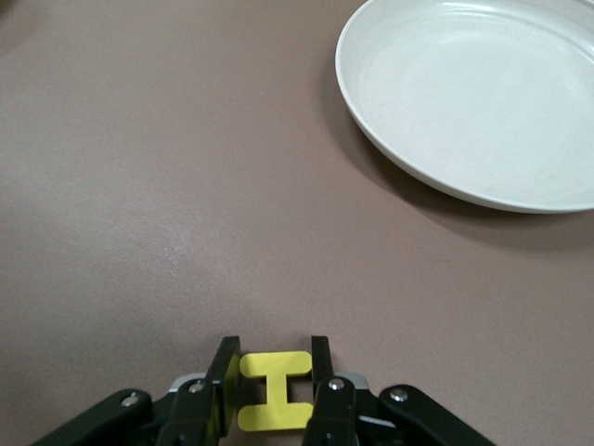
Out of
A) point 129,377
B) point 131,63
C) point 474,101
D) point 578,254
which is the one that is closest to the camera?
point 129,377

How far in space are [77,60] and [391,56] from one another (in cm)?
23.2

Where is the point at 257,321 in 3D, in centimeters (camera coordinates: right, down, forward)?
(-2.0, 4.6, 17.3)

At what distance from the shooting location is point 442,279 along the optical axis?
7.16 inches

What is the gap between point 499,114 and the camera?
9.05 inches

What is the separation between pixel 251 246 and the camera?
192mm

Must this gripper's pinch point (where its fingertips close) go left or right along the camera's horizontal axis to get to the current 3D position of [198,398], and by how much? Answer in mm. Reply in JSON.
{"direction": "left", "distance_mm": 20}

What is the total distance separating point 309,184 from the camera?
211 millimetres

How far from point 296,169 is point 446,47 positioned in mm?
152

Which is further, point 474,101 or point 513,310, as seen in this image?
point 474,101

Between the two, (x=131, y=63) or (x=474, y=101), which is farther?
(x=131, y=63)

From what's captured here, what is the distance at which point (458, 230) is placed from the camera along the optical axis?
19.5cm

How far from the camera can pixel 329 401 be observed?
10.7 cm

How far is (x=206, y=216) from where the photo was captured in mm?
201

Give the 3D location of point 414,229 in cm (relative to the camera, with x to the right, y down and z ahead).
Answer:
(6.3, 0.2, 19.5)

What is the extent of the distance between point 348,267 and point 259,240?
4.9cm

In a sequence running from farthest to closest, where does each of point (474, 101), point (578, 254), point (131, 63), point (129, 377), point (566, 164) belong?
point (131, 63) → point (474, 101) → point (566, 164) → point (578, 254) → point (129, 377)

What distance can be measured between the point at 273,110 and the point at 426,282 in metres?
0.146

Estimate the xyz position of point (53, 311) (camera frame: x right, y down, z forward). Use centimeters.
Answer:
(-12.2, 4.3, 17.7)

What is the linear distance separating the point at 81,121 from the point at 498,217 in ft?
0.878

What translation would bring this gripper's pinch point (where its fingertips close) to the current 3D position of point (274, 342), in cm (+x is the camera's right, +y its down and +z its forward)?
(-0.1, -0.4, 0.4)

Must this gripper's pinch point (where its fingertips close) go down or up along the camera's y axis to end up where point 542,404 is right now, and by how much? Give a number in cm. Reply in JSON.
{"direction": "down", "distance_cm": 1.8}

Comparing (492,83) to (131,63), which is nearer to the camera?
(492,83)

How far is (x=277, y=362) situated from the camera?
0.154m

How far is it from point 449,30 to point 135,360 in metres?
0.299

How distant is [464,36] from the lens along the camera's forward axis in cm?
26.5

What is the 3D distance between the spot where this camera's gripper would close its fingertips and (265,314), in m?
0.020
